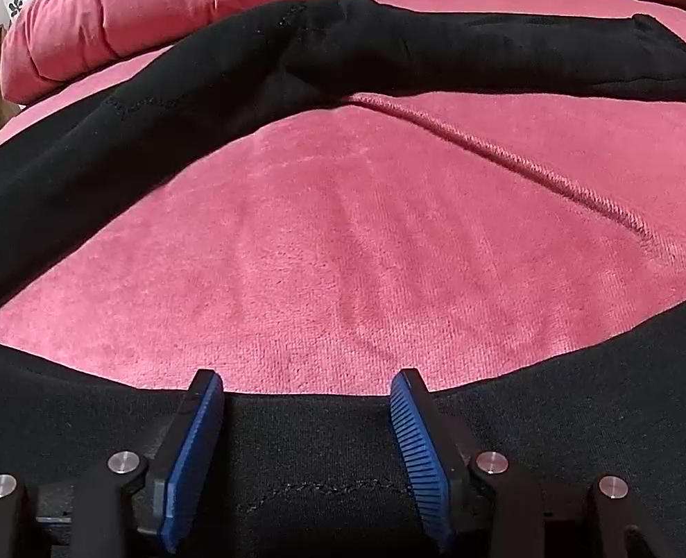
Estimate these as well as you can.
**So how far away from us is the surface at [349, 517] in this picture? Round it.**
About 9 cm.

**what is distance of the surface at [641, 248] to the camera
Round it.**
About 13 cm.

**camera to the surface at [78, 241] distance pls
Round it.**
About 19 cm.

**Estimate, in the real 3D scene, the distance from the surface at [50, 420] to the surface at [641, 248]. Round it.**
About 22 cm.

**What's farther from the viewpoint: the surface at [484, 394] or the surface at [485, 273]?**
The surface at [485, 273].

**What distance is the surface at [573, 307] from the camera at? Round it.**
About 13 cm.

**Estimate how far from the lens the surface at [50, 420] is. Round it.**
About 11 cm.

